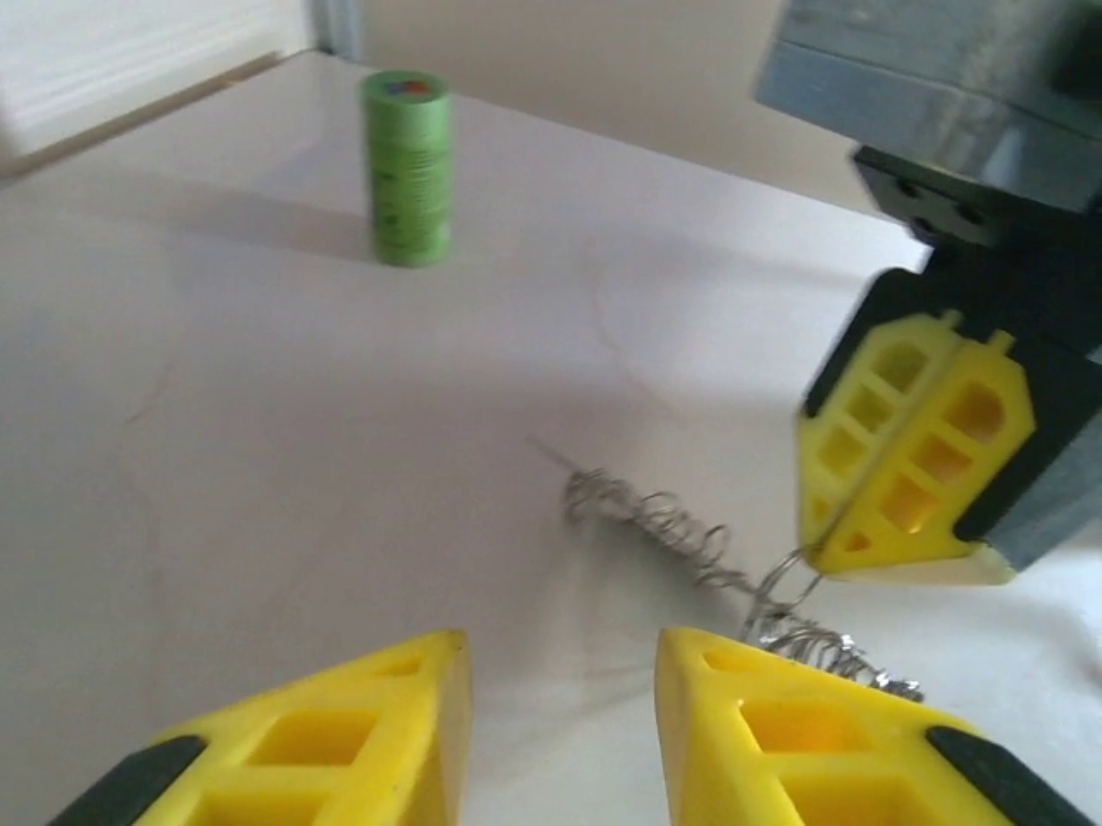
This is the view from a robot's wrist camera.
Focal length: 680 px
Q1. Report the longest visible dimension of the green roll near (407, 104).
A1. About 11.3 cm.

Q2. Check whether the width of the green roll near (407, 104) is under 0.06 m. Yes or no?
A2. Yes.

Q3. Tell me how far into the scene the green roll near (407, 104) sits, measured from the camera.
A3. About 36.5 cm.

